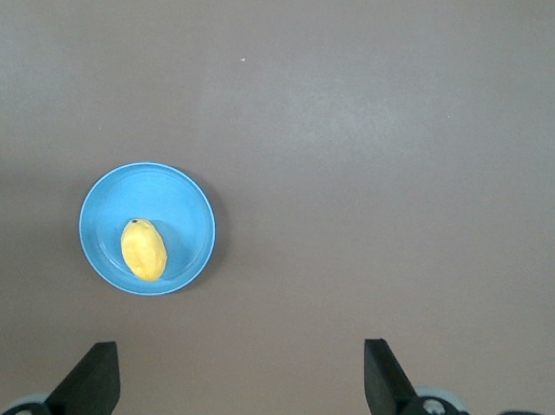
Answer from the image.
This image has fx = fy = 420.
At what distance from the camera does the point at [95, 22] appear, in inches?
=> That's 22.8 inches.
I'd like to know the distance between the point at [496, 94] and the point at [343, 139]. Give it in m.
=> 0.234 meters
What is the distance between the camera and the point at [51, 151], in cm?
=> Somewhere near 60.3 centimeters.
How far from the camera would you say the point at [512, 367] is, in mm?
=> Maybe 677 millimeters.
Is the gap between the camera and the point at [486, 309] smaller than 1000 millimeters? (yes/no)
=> Yes
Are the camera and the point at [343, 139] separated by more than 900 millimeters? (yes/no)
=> No
